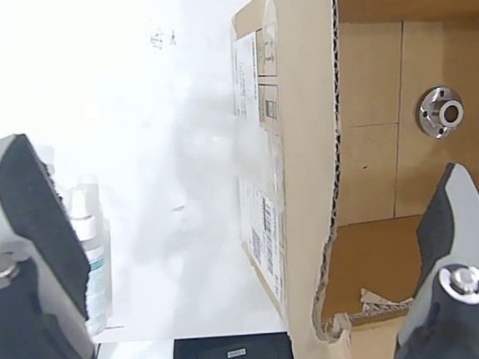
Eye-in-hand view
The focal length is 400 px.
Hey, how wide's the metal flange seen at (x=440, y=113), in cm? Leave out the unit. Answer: 5.4
